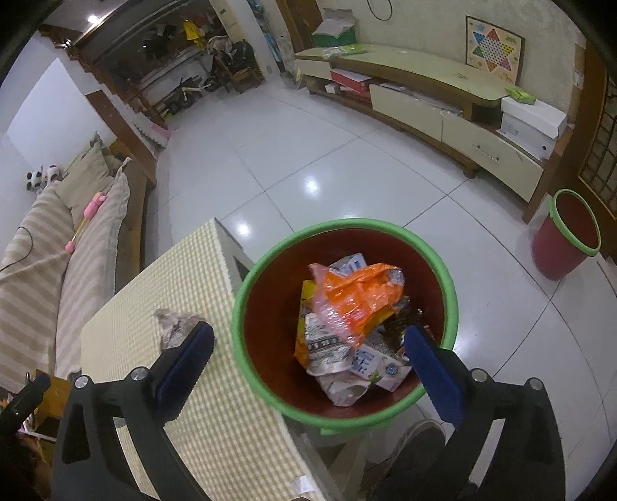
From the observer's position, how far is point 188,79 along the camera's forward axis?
2730 mm

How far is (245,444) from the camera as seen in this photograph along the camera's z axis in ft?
0.665

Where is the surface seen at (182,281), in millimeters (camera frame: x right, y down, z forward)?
(-209, 39, 355)

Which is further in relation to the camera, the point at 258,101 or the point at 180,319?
the point at 258,101

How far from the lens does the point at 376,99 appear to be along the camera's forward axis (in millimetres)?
1006

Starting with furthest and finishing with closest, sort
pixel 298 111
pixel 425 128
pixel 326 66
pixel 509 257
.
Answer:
pixel 298 111 → pixel 326 66 → pixel 425 128 → pixel 509 257

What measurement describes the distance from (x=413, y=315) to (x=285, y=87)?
96.30 inches

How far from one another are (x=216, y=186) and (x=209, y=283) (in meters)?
1.117

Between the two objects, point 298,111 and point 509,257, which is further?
point 298,111

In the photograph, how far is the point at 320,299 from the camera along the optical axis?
0.276m

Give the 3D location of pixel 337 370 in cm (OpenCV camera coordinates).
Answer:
(3.7, 14.1, 27.2)

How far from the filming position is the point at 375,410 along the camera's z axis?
18.5 cm

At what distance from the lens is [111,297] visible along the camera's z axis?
0.611 meters

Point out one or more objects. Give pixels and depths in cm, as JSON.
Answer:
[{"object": "orange wrapper", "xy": [355, 297], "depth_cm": 26.3}, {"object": "shoe", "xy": [420, 436], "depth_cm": 42.5}, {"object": "low TV cabinet", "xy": [424, 100], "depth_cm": 75.4}]

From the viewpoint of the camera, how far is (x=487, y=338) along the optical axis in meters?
0.520

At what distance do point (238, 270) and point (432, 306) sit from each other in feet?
1.049

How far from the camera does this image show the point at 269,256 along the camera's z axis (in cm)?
29.4

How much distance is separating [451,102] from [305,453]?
1.082 metres
